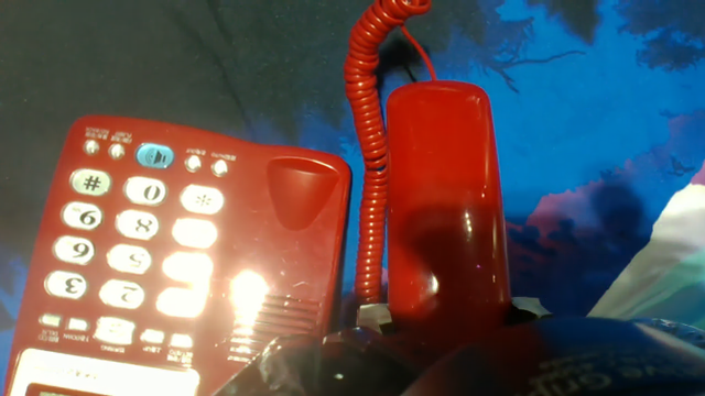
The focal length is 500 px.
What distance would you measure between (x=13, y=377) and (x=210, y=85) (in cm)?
19.0

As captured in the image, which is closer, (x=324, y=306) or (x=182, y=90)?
(x=324, y=306)

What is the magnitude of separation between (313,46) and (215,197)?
0.356 ft

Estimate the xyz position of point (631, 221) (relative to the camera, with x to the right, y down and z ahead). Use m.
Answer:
(0.168, 0.013, 0.309)

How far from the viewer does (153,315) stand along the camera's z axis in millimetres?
262

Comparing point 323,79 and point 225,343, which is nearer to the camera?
point 225,343

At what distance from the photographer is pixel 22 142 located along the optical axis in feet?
0.998

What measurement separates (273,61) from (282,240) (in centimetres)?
11.0

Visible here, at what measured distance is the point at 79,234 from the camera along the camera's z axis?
0.875ft

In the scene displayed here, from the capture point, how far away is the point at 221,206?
274mm

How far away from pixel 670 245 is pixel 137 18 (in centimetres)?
35.4

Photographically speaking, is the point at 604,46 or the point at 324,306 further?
the point at 604,46

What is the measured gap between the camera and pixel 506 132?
30.6 cm

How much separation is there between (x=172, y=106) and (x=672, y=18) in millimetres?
308

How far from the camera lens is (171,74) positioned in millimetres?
302

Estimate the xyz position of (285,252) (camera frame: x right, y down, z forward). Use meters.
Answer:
(-0.041, 0.029, 0.274)

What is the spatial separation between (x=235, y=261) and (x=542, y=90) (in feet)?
0.682

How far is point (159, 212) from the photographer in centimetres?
27.0

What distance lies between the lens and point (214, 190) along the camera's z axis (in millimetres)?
275

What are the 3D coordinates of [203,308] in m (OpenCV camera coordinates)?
(-0.083, 0.057, 0.265)

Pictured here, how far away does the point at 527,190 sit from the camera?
30.8 centimetres
